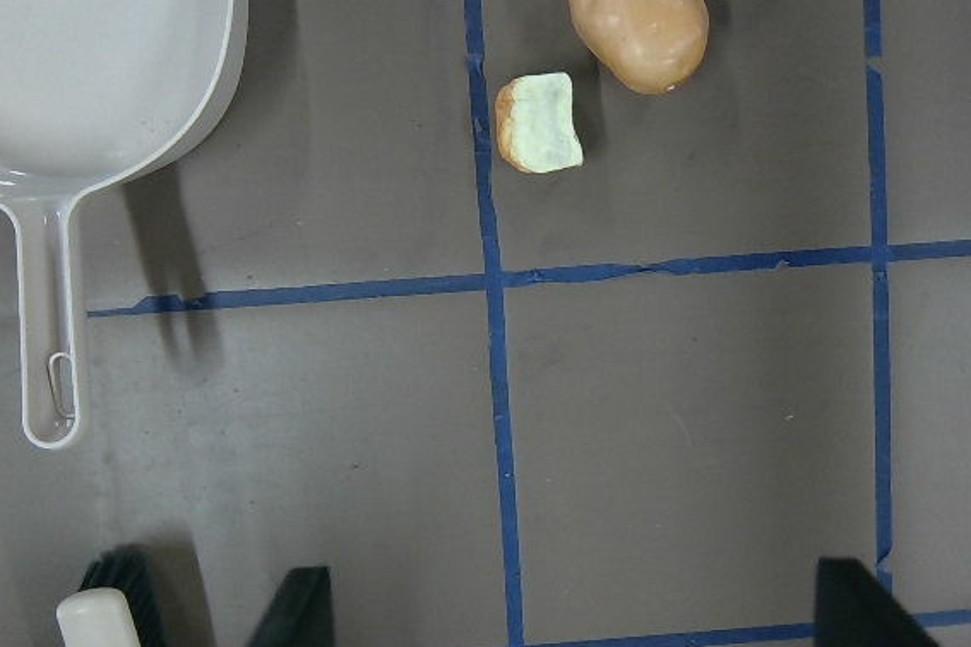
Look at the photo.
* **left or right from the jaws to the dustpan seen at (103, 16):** Left.
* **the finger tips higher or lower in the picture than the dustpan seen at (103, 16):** Lower.
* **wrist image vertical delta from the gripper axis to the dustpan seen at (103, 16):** 0.18m up.
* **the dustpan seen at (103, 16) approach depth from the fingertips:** 0.32m.
